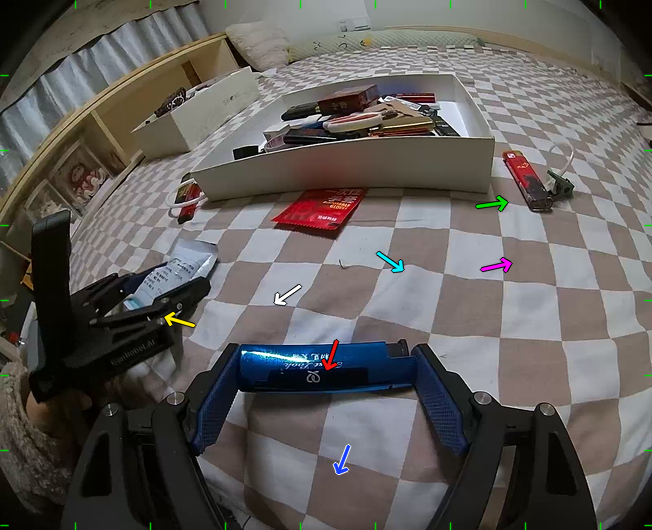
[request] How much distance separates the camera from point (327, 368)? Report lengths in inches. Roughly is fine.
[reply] 4 inches
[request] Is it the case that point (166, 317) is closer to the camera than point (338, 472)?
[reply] nope
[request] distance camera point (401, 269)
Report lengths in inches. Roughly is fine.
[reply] 6 inches
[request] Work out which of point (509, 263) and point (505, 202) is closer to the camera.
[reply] point (509, 263)
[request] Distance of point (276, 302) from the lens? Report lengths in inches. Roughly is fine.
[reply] 6 inches
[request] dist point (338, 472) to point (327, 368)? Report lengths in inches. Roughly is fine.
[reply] 2 inches
